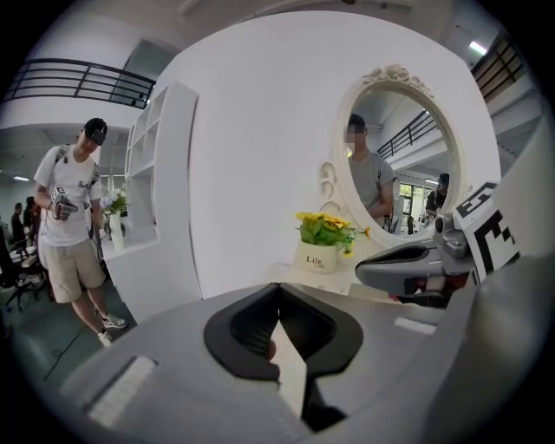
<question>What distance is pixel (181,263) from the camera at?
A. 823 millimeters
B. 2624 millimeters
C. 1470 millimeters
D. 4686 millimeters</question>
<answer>A. 823 millimeters</answer>
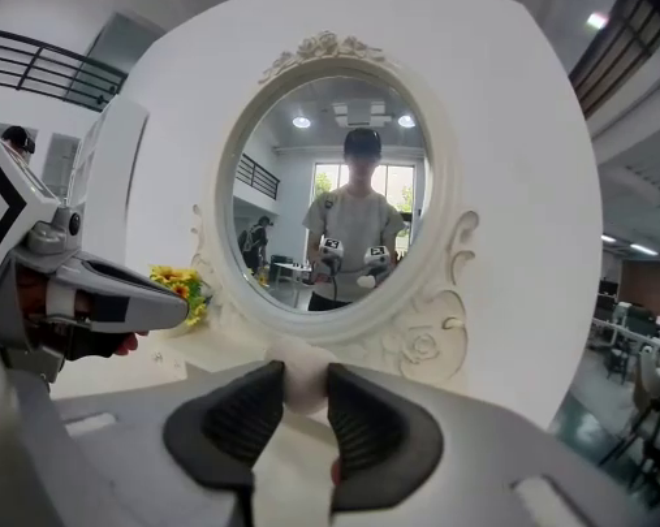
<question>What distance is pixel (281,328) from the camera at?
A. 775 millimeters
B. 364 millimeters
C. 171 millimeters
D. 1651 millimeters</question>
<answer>B. 364 millimeters</answer>
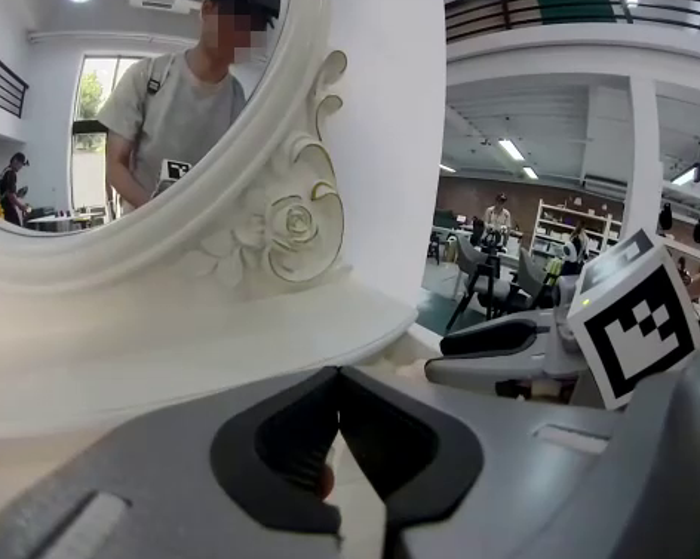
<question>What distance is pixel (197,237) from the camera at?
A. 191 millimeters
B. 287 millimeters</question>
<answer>A. 191 millimeters</answer>
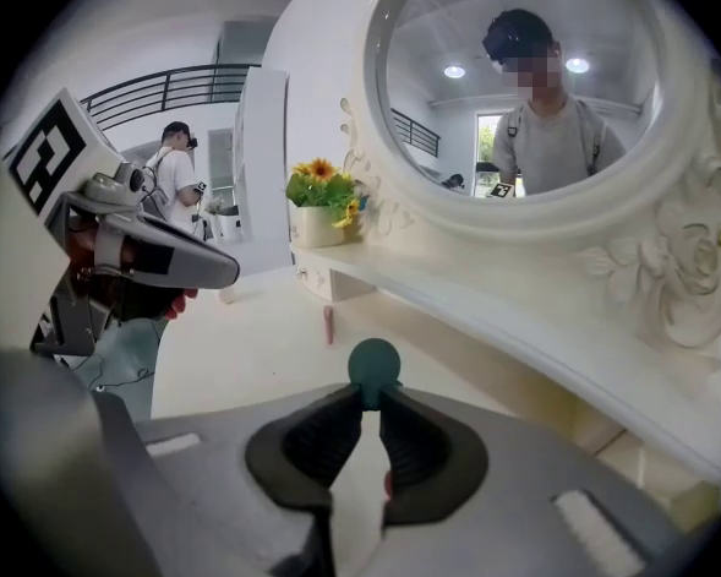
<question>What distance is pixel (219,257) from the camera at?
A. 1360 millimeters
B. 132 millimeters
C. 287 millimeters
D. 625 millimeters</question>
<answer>B. 132 millimeters</answer>
